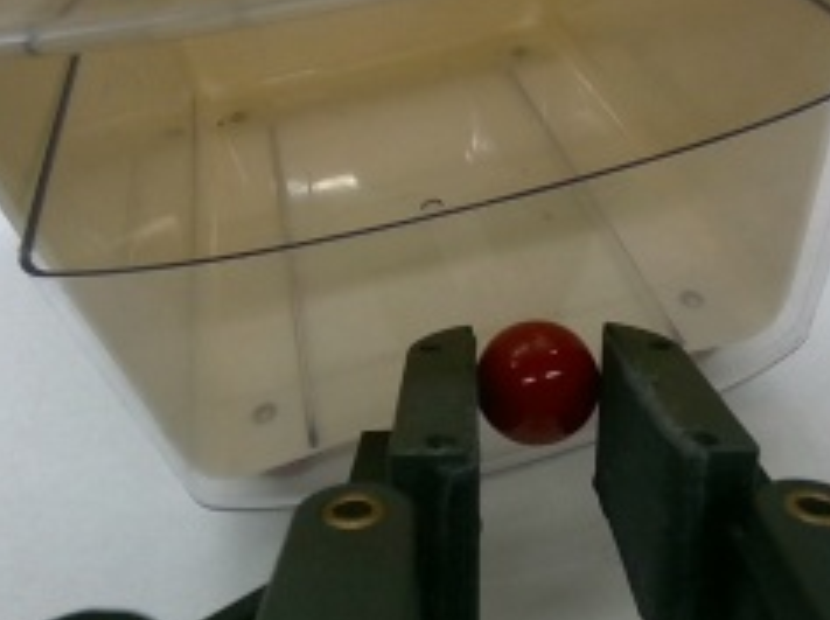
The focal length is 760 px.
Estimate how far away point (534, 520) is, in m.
0.154
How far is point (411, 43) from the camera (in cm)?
25.2
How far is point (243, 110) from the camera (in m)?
0.239
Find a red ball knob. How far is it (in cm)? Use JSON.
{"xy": [534, 373], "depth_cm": 8.9}
